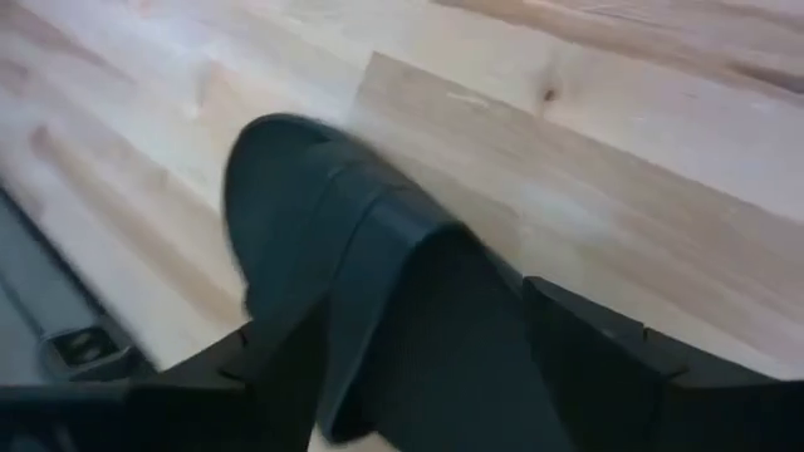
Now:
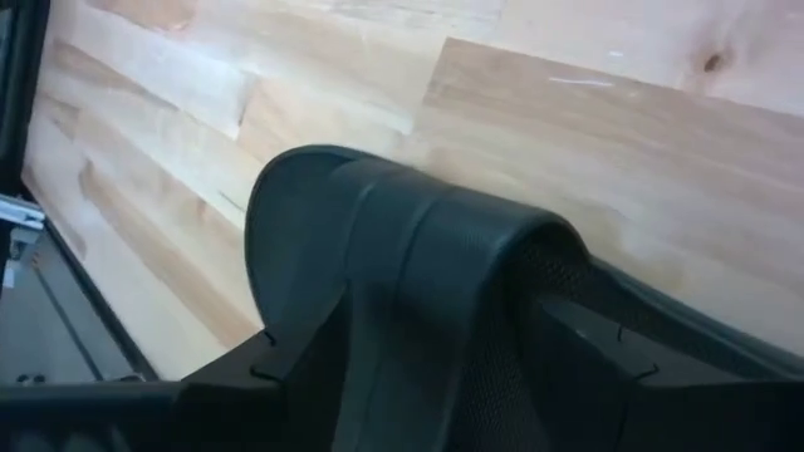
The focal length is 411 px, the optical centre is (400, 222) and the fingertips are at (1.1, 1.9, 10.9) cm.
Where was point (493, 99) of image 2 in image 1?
[404, 104]
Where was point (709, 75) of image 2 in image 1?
[546, 104]
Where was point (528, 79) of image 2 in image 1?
[431, 91]
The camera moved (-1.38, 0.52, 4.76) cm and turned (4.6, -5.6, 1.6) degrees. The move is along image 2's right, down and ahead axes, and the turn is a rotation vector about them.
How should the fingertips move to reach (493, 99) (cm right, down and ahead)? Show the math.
Same point in image 1: (404, 104)
Lens distortion: small
Without the rotation = (404, 104) rotated by (-4.6, 5.6, -1.6) degrees = (441, 138)
Parallax in x = 441 - 493 = -52 px
Pixels from centre = 441 - 400 = 41 px
Depth = (focal length * move right - pixels from centre * move ahead) / parallax = (411 * (-1.38) - 41 * 4.76) / (-52) = (-567.18 - 195.16) / (-52) = -762.34 / (-52) = 14.7 cm
Right of the camera = (x - centre x) * depth / focal length = (493 - 400) * 14.7 / 411 = 3.3 cm
Down from the camera = (y - centre y) * depth / focal length = (99 - 222) * 14.7 / 411 = -4.4 cm
From the fingertips = (right, down, depth) - fingertips = (3.3, -4.4, 14.7) - (1.1, 1.9, 10.9) = (2.2, -6.3, 3.8) cm
Between the fingers? no
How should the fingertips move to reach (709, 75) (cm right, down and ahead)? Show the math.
Same point in image 1: (546, 104)
Lens distortion: small
Without the rotation = (546, 104) rotated by (-4.6, 5.6, -1.6) degrees = (586, 130)
Parallax in x = 586 - 709 = -123 px
Pixels from centre = 586 - 400 = 186 px
Depth = (focal length * move right - pixels from centre * move ahead) / parallax = (411 * (-1.38) - 186 * 4.76) / (-123) = (-567.18 - 885.36) / (-123) = -1452.54 / (-123) = 11.8 cm
Right of the camera ≈ 9.0 cm
Down from the camera ≈ -4.3 cm
From the fingertips = (right, down, depth) - fingertips = (9.0, -4.3, 11.8) - (1.1, 1.9, 10.9) = (7.9, -6.2, 0.9) cm
Between the fingers? no
